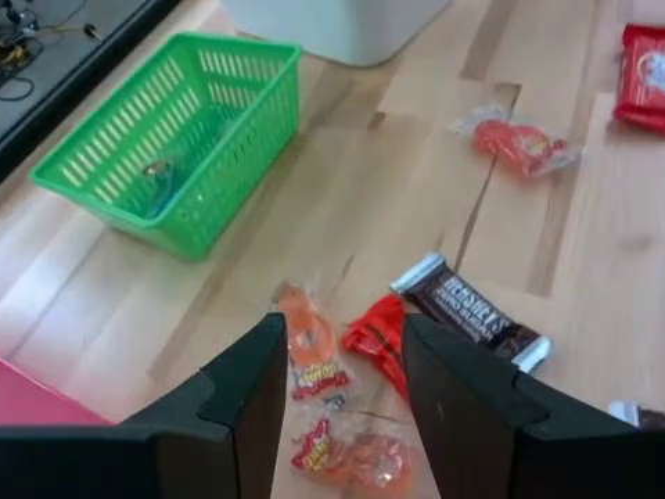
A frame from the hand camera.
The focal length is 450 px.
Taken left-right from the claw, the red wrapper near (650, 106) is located 7.3 inches to the right.
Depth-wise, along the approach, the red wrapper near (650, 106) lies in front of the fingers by 6.6 inches.
